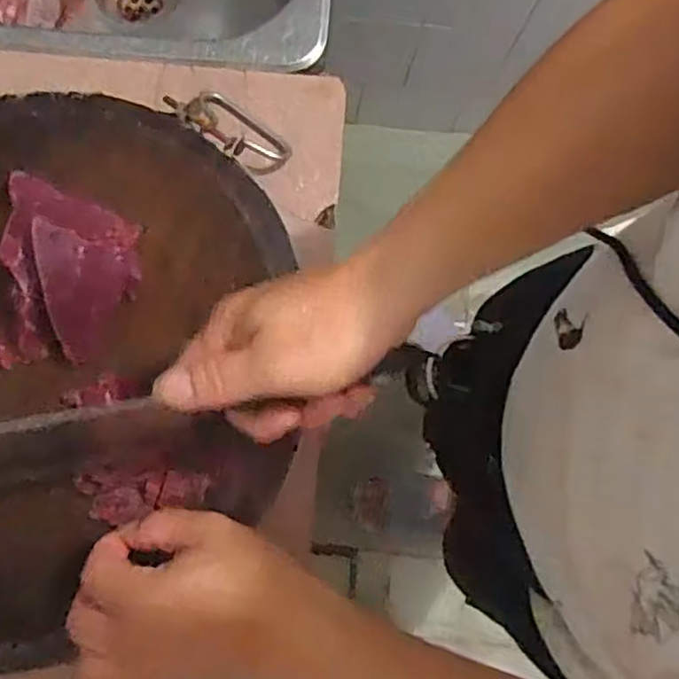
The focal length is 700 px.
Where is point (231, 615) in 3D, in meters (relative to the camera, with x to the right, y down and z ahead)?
(-0.055, 0.135, 0.365)

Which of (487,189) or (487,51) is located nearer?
(487,189)

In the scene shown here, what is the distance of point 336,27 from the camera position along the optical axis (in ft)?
3.39

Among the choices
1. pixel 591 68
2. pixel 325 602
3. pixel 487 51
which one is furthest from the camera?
pixel 487 51

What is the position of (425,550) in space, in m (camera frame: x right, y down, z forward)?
(0.144, 0.354, 1.281)

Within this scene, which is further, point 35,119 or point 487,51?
point 487,51

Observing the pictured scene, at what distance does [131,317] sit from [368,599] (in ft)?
3.07

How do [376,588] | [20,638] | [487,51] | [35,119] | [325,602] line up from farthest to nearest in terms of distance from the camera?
[376,588], [487,51], [35,119], [20,638], [325,602]

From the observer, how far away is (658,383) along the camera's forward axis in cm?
33.2

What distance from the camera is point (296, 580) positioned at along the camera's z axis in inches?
14.98

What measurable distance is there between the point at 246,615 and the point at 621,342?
230 millimetres

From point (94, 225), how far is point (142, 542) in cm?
20.1

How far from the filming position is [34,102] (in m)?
0.47

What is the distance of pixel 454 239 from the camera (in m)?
0.32

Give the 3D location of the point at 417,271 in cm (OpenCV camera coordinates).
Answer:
(3.5, -3.2, 32.3)

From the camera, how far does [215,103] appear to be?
0.54 metres

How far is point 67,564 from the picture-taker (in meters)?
0.43

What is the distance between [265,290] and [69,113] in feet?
0.81

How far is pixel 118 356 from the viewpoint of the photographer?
44.1 centimetres

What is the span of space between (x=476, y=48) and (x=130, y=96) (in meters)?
0.69

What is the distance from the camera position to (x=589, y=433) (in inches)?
15.12

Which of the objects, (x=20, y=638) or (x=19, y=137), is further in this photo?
(x=19, y=137)

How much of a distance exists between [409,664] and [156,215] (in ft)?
1.00
